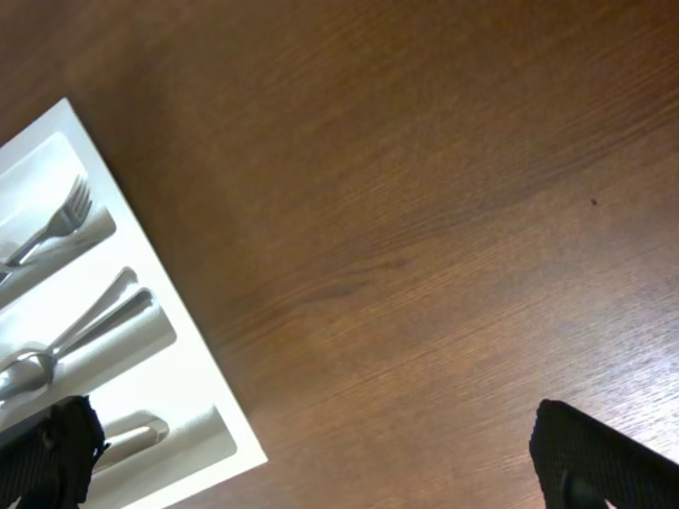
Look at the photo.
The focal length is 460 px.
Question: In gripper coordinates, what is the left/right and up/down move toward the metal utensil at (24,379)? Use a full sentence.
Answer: To line the gripper up with the metal utensil at (24,379) in its own frame, it should move 275 mm left and 219 mm down.

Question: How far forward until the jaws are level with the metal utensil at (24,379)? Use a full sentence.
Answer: Depth-wise, along the approach, the metal utensil at (24,379) lies in front of the fingers by 271 mm.

